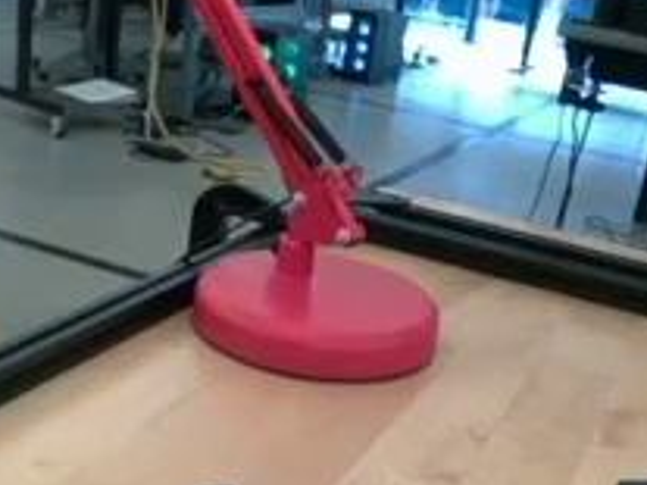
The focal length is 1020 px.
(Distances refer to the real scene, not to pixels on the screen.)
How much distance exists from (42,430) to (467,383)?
0.24 metres

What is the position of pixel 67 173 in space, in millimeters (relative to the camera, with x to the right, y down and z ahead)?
(-945, -247, 3780)

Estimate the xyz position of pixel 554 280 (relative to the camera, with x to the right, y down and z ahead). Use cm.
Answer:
(17.0, 2.9, 74.6)

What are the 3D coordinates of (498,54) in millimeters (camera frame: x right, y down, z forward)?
(887, -938, 5241)

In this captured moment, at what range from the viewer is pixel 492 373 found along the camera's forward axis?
57.9 cm

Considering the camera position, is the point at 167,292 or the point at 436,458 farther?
the point at 167,292

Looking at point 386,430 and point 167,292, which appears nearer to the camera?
point 386,430

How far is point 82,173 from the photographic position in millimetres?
3809

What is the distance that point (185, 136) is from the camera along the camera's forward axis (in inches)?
181.10

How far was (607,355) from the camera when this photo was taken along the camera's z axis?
0.63 meters

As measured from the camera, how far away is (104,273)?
2.91 m

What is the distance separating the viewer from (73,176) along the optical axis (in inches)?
147.68

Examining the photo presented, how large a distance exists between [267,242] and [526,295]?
0.19m

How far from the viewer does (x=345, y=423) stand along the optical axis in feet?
1.62

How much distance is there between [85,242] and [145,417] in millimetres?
2721

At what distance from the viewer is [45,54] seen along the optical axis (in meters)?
5.16

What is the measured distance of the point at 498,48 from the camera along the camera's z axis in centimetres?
523.6

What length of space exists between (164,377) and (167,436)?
61mm

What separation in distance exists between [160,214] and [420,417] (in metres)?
3.05

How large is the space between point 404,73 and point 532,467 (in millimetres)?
5170
